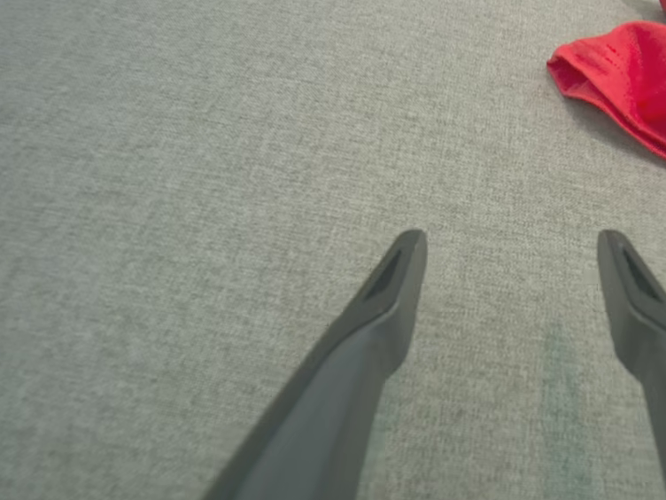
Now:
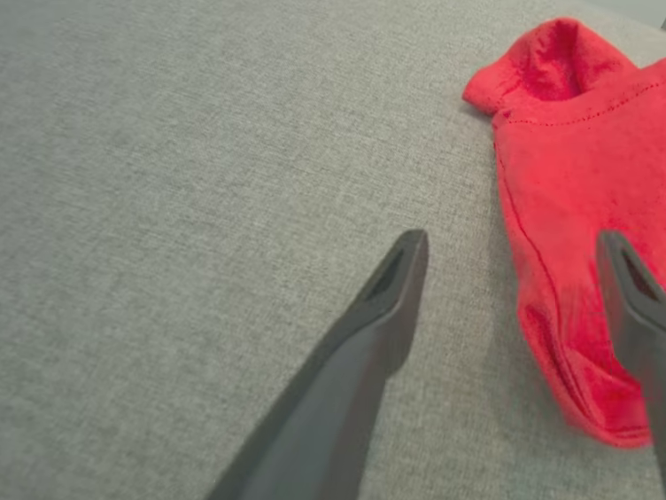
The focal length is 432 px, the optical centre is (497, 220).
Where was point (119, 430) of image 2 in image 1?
[36, 430]
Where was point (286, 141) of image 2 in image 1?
[197, 94]
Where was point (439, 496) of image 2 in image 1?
[414, 448]
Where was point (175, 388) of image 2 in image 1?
[95, 376]
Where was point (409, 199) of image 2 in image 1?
[345, 140]
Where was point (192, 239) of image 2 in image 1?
[97, 212]
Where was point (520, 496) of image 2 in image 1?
[504, 435]
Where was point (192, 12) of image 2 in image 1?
out of view
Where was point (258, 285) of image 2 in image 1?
[179, 252]
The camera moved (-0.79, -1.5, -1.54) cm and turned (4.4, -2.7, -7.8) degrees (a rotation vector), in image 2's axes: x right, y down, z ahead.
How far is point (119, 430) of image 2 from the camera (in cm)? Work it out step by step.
Match in image 1: (36, 430)
Lens distortion: too large to triangulate
Depth ≈ 11.0 cm
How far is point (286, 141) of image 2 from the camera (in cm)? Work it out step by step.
Match in image 1: (197, 94)
Lens distortion: too large to triangulate
Depth ≈ 17.6 cm
